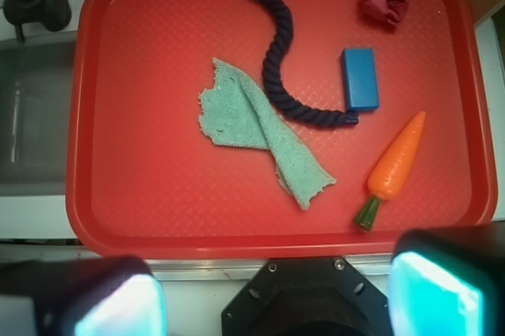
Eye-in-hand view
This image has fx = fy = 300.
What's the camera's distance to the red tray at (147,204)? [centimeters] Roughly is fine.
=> 29 centimeters
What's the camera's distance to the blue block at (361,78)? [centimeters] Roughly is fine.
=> 29 centimeters
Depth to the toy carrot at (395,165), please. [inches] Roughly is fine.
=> 11 inches
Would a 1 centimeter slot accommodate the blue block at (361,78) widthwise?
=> No
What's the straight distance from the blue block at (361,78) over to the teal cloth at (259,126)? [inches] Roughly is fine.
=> 4 inches
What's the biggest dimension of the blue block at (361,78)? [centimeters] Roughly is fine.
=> 6 centimeters
